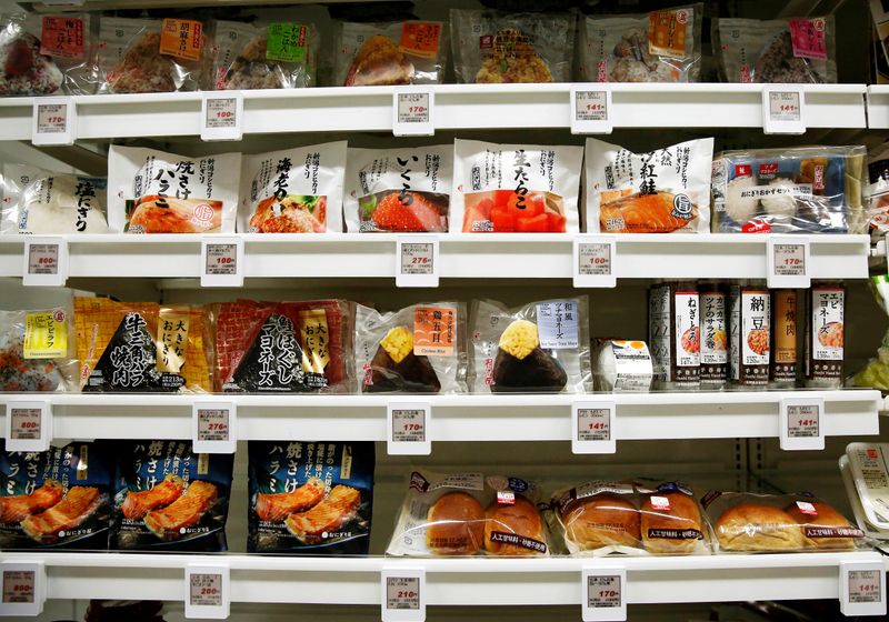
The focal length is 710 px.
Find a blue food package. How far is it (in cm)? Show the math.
Pixel: (310, 498)
Endpoints: (250, 503), (372, 491)
Size in the image = sqrt((372 - 250)^2 + (503 - 491)^2) = 123 px
True size: about 11.0 cm
Depth = focal length * true size / size in the image = 710 * 11.0 / 123 = 63.5 cm
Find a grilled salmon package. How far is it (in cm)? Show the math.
Pixel: (648, 188)
Endpoints: (583, 190), (709, 186)
Size in the image = sqrt((709 - 583)^2 + (190 - 186)^2) = 126 px
True size: about 11.5 cm
Depth = focal length * true size / size in the image = 710 * 11.5 / 126 = 64.8 cm
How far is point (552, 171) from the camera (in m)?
0.66
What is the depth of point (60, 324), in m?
0.65
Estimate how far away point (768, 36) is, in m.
0.69
